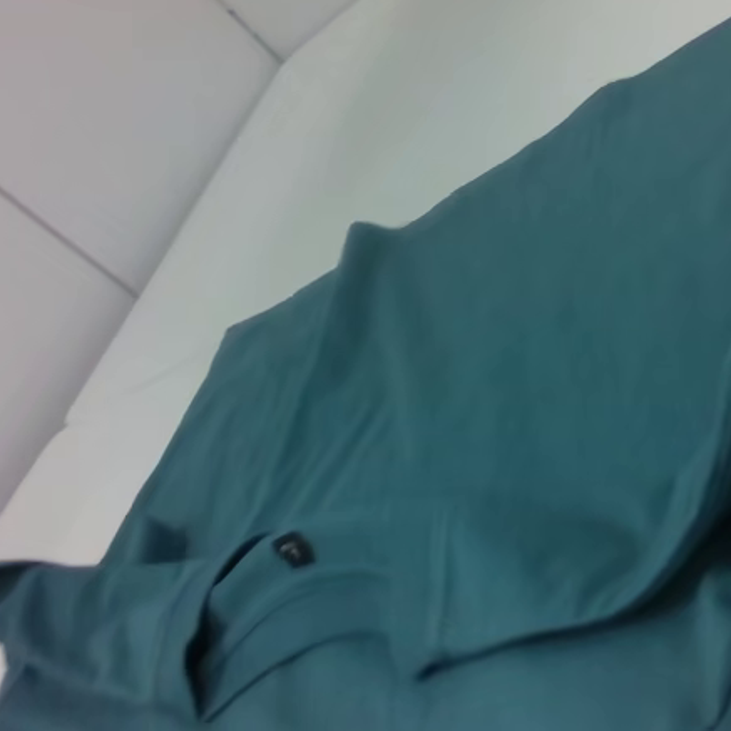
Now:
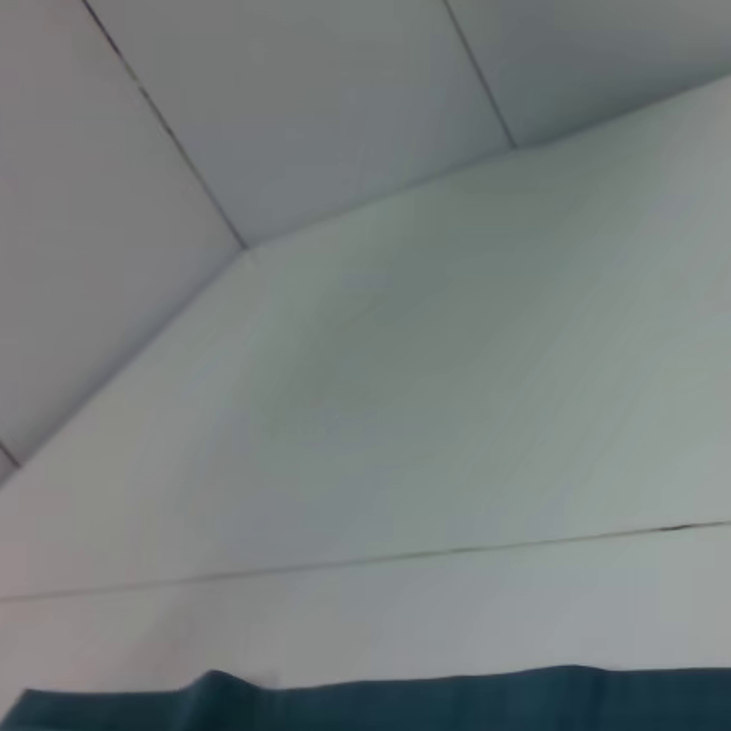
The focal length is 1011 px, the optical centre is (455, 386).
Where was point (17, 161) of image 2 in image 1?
[63, 18]
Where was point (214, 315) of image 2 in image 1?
[275, 119]
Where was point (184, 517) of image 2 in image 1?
[286, 258]
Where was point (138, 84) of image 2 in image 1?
out of view
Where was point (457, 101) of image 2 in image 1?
out of view
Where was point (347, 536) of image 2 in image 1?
[417, 209]
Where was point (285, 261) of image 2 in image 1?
[325, 54]
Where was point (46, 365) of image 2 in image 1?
[142, 201]
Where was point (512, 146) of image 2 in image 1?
out of view
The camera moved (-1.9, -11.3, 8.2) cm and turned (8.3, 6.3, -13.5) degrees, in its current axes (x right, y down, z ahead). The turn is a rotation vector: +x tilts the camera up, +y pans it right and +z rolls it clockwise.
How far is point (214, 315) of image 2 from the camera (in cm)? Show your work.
In image 1: (275, 119)
Lens distortion: small
Corrected for the turn = (275, 119) rotated by (-8.3, -6.3, 13.5) degrees = (216, 219)
Shift in y = 219 - 315 = -96 px
Pixels from centre = 219 - 386 = -167 px
Depth = (focal length * move down - pixels from centre * move ahead) / shift = (1011 * (-11.3) - (-167) * 8.2) / (-96) = (-11424.3 - (-1369.4)) / (-96) = -10054.9 / (-96) = 104.7 cm
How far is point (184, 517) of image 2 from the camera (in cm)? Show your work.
In image 1: (286, 258)
Lens distortion: small
Corrected for the turn = (286, 258) rotated by (-8.3, -6.3, 13.5) degrees = (191, 353)
Shift in y = 353 - 517 = -164 px
Pixels from centre = 353 - 386 = -33 px
Depth = (focal length * move down - pixels from centre * move ahead) / shift = (1011 * (-11.3) - (-33) * 8.2) / (-164) = (-11424.3 - (-270.6)) / (-164) = -11153.7 / (-164) = 68.0 cm
